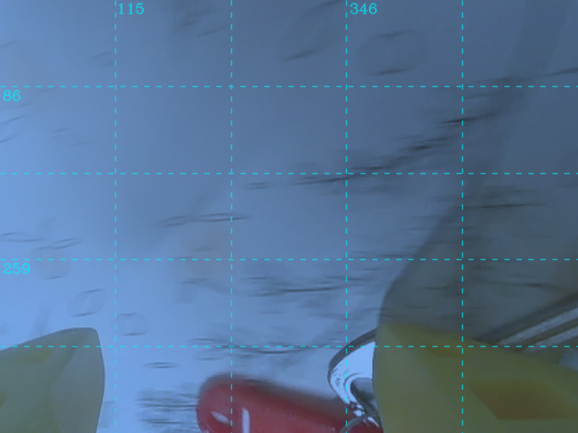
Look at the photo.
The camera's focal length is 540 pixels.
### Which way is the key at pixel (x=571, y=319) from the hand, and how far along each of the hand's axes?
Move 1.9 inches to the right, 0.5 inches up and 0.3 inches back.

